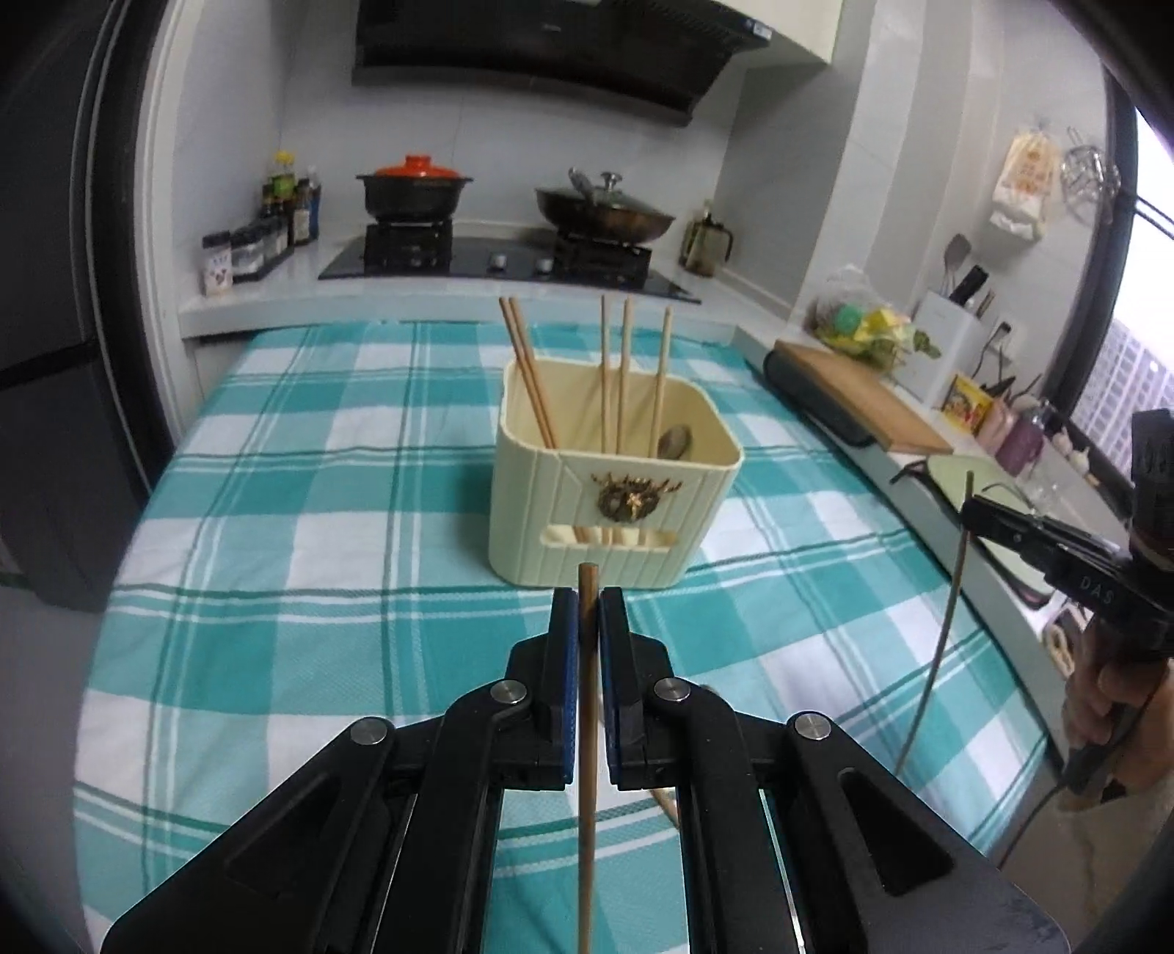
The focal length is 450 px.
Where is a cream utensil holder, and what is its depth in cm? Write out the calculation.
Location: (548, 494)
Edge pixels: (493, 468), (728, 489)
Size in the image = √((728 - 493)² + (489 - 468)²) = 236 px
Real size ≈ 14.9 cm
Distance from the camera = focal length · real size / size in the image = 450 · 14.9 / 236 = 28.4 cm
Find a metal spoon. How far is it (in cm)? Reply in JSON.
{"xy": [674, 442], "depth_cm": 37.7}
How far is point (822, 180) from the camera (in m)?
0.750
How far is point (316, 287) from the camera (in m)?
0.589
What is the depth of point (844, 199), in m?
0.743
